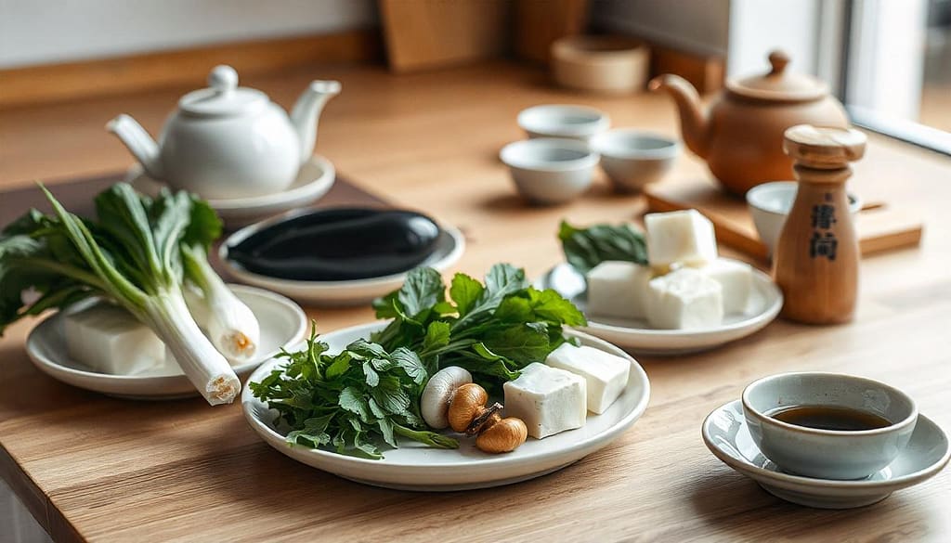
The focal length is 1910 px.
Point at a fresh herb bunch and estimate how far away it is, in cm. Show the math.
Pixel: (475, 322)
Edges: (377, 315), (584, 324)
Size in pixels = √((584 − 377)² + (324 − 315)²) = 207 px
Real size ≈ 14.2 cm
Depth = focal length × real size ÷ size in pixels = 1910 × 14.2 ÷ 207 = 131.0 cm
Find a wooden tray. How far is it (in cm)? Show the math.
Pixel: (743, 228)
Edges: (647, 201), (919, 236)
Size in pixels = √((919 − 647)² + (236 − 201)²) = 274 px
Real size ≈ 23.9 cm
Depth = focal length × real size ÷ size in pixels = 1910 × 23.9 ÷ 274 = 166.6 cm
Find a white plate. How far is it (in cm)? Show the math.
Pixel: (467, 456)
Edges: (267, 441), (641, 413)
Size in pixels = √((641 − 267)² + (441 − 413)²) = 375 px
Real size ≈ 24.1 cm
Depth = focal length × real size ÷ size in pixels = 1910 × 24.1 ÷ 375 = 122.7 cm
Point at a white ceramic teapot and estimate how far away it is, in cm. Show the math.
Pixel: (228, 138)
Edges: (131, 151), (316, 126)
Size in pixels = √((316 − 131)² + (151 − 126)²) = 187 px
Real size ≈ 16.5 cm
Depth = focal length × real size ÷ size in pixels = 1910 × 16.5 ÷ 187 = 168.5 cm
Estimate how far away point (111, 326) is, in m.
1.381
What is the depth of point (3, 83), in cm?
226.3
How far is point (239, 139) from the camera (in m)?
1.678
